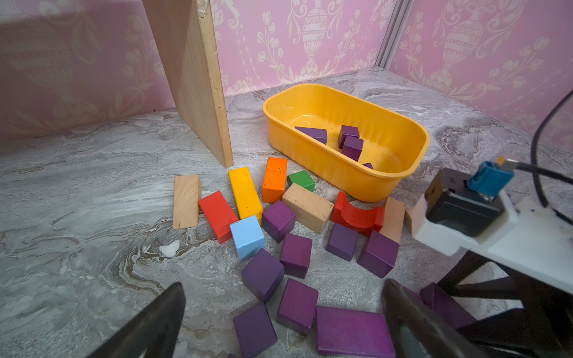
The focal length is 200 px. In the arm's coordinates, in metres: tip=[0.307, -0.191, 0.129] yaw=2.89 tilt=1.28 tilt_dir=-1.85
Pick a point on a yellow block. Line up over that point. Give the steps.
Yellow block: at (249, 206)
Where the gripper would land: (274, 338)
Error right in the picture ≈ -0.035 m
Error up in the picture ≈ 0.125 m
Picture right, in the arm's axes = (cos(yaw), sin(yaw)) = (cos(2.89), sin(2.89)) = (-0.969, 0.249)
Picture up, in the arm's axes = (-sin(yaw), cos(yaw)) = (-0.249, -0.969)
Move = error right · picture right + error up · picture up = -0.035 · (-0.969, 0.249) + 0.125 · (-0.249, -0.969) = (0.003, -0.130) m
Target = tip + move = (0.307, -0.191) + (0.003, -0.130) = (0.310, -0.321) m
Distance to move = √(0.003² + (-0.130)²) = 0.130 m
Lined up before the move (within 0.02 m)? 0.130 ≥ 0.02, so no
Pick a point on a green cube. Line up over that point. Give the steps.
Green cube: at (301, 178)
Where the gripper would land: (274, 338)
Error right in the picture ≈ 0.033 m
Error up in the picture ≈ 0.177 m
Picture right, in the arm's axes = (cos(yaw), sin(yaw)) = (cos(2.89), sin(2.89)) = (-0.969, 0.249)
Picture up, in the arm's axes = (-sin(yaw), cos(yaw)) = (-0.249, -0.969)
Move = error right · picture right + error up · picture up = 0.033 · (-0.969, 0.249) + 0.177 · (-0.249, -0.969) = (-0.076, -0.163) m
Target = tip + move = (0.307, -0.191) + (-0.076, -0.163) = (0.231, -0.354) m
Distance to move = √((-0.076)² + (-0.163)²) = 0.180 m
Lined up before the move (within 0.02 m)? 0.180 ≥ 0.02, so no
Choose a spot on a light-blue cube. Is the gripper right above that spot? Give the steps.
Light-blue cube: at (245, 229)
Where the gripper would land: (274, 338)
Error right in the picture ≈ -0.035 m
Error up in the picture ≈ 0.086 m
Picture right, in the arm's axes = (cos(yaw), sin(yaw)) = (cos(2.89), sin(2.89)) = (-0.969, 0.249)
Picture up, in the arm's axes = (-sin(yaw), cos(yaw)) = (-0.249, -0.969)
Move = error right · picture right + error up · picture up = -0.035 · (-0.969, 0.249) + 0.086 · (-0.249, -0.969) = (0.013, -0.092) m
Target = tip + move = (0.307, -0.191) + (0.013, -0.092) = (0.320, -0.283) m
Distance to move = √(0.013² + (-0.092)²) = 0.093 m
Lined up (within 0.02 m)? 0.093 ≥ 0.02, so no
